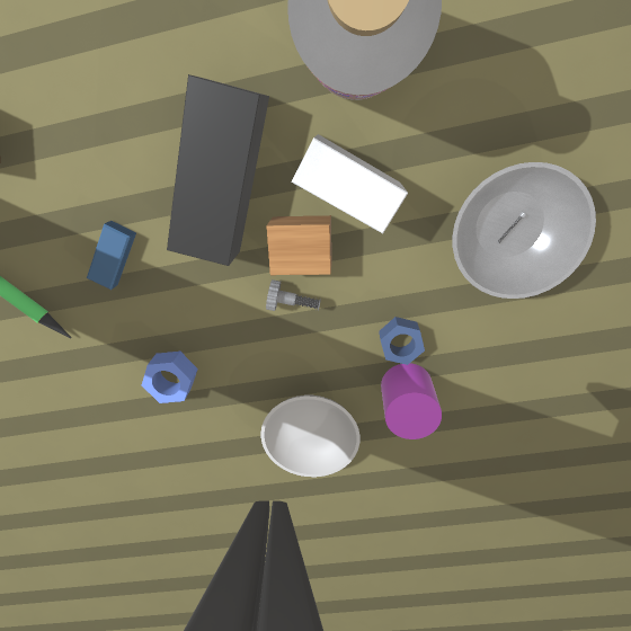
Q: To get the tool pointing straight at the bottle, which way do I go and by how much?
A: right 3.0 centimetres; up 11.8 centimetres
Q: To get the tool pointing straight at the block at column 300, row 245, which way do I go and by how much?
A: right 0.2 centimetres; up 0.5 centimetres
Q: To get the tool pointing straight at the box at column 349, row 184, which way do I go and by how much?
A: right 3.4 centimetres; up 5.1 centimetres
